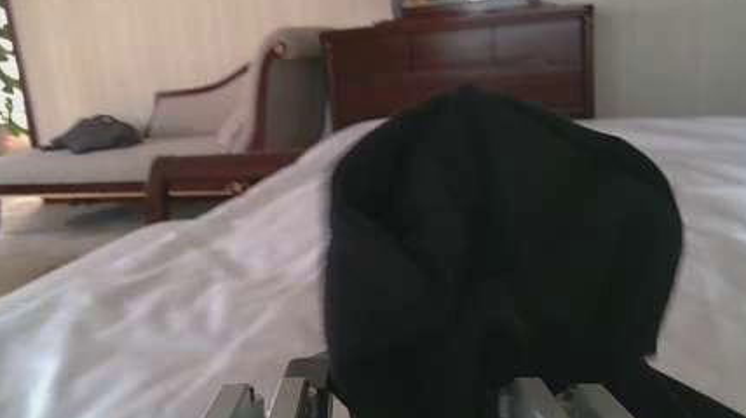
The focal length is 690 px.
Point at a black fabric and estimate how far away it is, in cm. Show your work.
Location: (98, 133)
Edges: (55, 138), (133, 128)
Apparent span = √((133 - 55)² + (138 - 128)²) = 79 px
Actual span ≈ 42.2 cm
Distance = focal length × actual span / apparent span = 690 × 42.2 / 79 = 368.6 cm
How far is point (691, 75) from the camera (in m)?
3.098
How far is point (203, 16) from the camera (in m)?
3.706
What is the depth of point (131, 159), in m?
3.306
